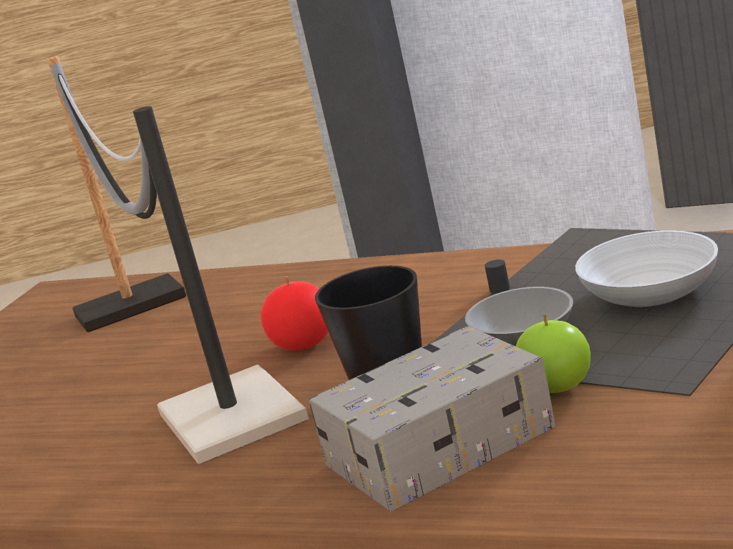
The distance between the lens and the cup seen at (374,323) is 106 centimetres.
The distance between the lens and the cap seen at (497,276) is 126 centimetres.
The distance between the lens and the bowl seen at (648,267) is 123 centimetres.
